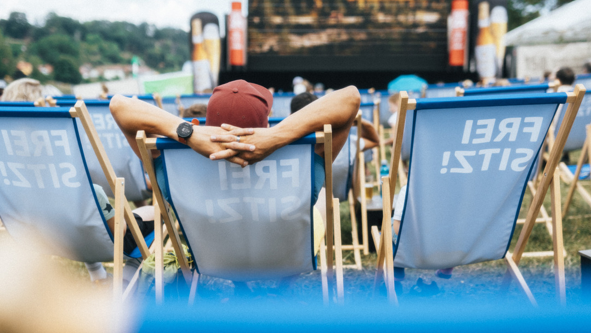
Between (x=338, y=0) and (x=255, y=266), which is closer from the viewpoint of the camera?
(x=255, y=266)

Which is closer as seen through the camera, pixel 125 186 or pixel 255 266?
pixel 255 266

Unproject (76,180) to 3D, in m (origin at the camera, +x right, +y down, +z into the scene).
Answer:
(-0.83, 0.05, 1.62)

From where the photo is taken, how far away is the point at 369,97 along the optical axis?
499 centimetres

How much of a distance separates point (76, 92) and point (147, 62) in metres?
34.7

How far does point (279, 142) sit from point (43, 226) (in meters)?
1.11

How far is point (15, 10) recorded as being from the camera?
3086cm

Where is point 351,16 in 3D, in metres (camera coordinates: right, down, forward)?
(1.66, -4.43, 12.41)

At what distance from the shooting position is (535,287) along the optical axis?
2307 mm

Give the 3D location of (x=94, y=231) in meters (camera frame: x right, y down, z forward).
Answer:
(-0.80, 0.26, 1.70)

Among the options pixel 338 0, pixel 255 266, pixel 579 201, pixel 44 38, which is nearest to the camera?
pixel 255 266

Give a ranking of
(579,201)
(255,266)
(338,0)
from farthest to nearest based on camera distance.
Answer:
(338,0) > (579,201) > (255,266)

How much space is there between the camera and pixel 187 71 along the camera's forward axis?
14.0m

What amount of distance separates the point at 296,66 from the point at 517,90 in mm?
10622

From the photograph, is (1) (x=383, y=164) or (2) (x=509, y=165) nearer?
(2) (x=509, y=165)

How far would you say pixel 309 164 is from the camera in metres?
1.41

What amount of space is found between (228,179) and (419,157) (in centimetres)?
67

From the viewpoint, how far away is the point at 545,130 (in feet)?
4.76

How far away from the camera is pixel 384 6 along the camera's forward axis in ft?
40.4

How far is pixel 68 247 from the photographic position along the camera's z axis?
177 cm

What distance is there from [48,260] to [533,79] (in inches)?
355

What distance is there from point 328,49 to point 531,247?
1054 cm

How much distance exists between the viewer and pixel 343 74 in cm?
1335
